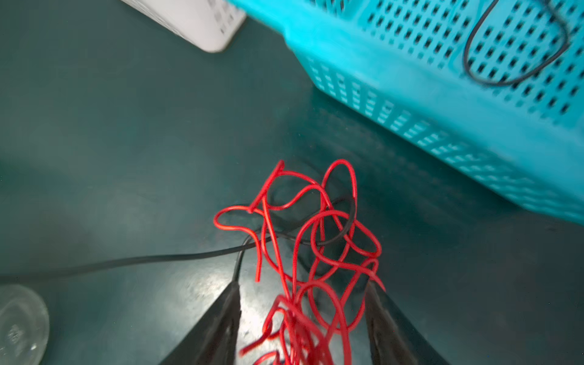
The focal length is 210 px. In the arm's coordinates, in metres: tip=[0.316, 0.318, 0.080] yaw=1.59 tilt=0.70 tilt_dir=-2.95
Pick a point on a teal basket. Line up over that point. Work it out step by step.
Teal basket: at (378, 52)
Where the gripper would land: (311, 267)
Gap right in the picture ≈ 0.033 m
Gap up in the picture ≈ 0.080 m
Picture right, in the arm's axes = (cos(yaw), sin(yaw)) = (cos(1.59), sin(1.59)) = (-0.019, 1.000)
Picture up, in the arm's axes = (-sin(yaw), cos(yaw)) = (-1.000, -0.019)
Move = gap right × picture right + gap up × picture up = 0.033 × (-0.019, 1.000) + 0.080 × (-1.000, -0.019) = (-0.081, 0.031) m
Goal = tip + move = (0.316, 0.318) + (-0.081, 0.031) = (0.235, 0.349) m
Distance to move = √((-0.081)² + 0.031²) = 0.087 m
Lined up to begin with (within 0.02 m)? 0.087 ≥ 0.02, so no
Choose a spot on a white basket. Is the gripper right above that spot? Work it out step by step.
White basket: at (205, 22)
Where the gripper would land: (311, 267)
Gap right in the picture ≈ -0.077 m
Gap up in the picture ≈ 0.175 m
Picture right, in the arm's axes = (cos(yaw), sin(yaw)) = (cos(1.59), sin(1.59)) = (-0.019, 1.000)
Picture up, in the arm's axes = (-sin(yaw), cos(yaw)) = (-1.000, -0.019)
Move = gap right × picture right + gap up × picture up = -0.077 × (-0.019, 1.000) + 0.175 × (-1.000, -0.019) = (-0.174, -0.080) m
Goal = tip + move = (0.316, 0.318) + (-0.174, -0.080) = (0.142, 0.238) m
Distance to move = √((-0.174)² + (-0.080)²) = 0.192 m
Lined up (within 0.02 m)? 0.192 ≥ 0.02, so no
